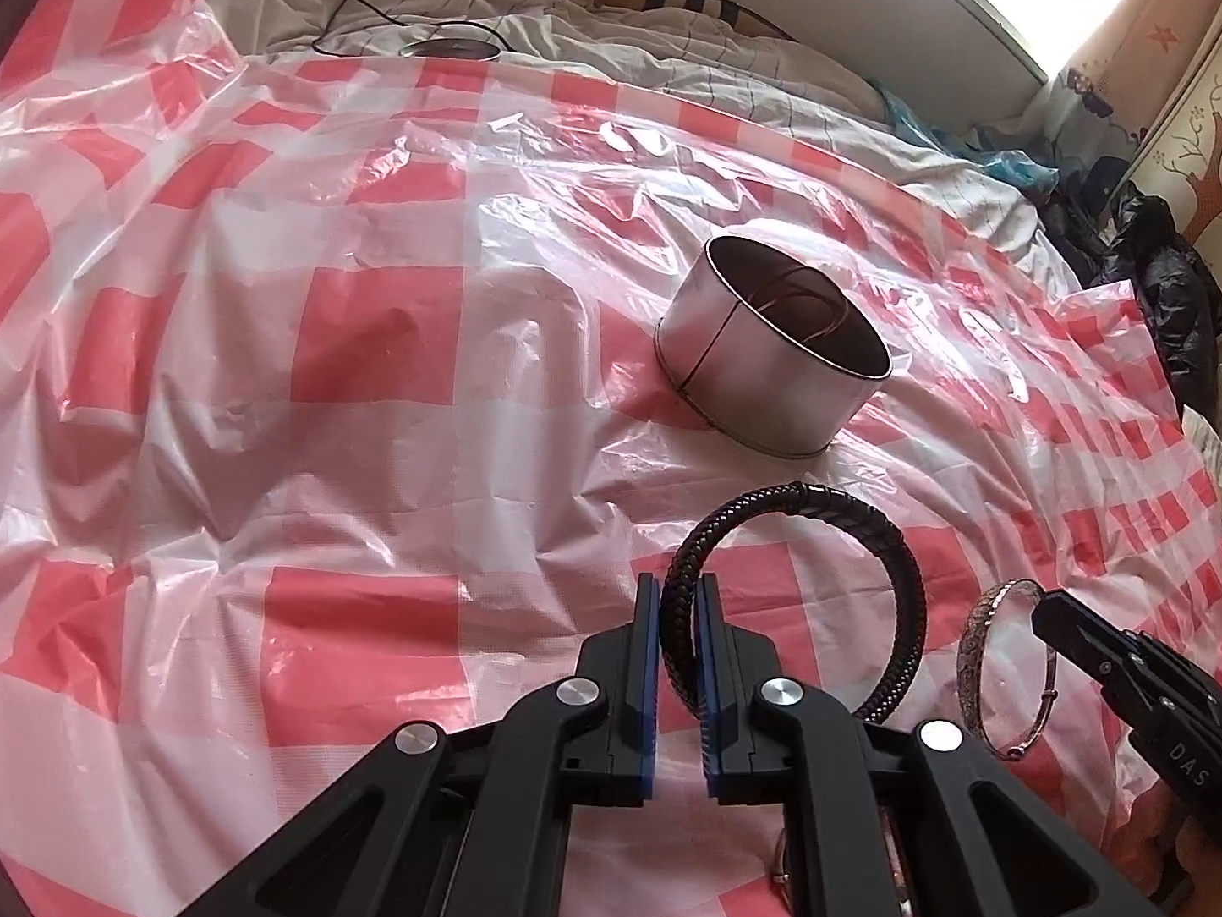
Not the length, the width: how wide is the round metal tin?
0.090 metres
Which is nearer to the camera, would you say: the crinkled red-and-white checked plastic sheet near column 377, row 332 or the round metal tin?
the crinkled red-and-white checked plastic sheet
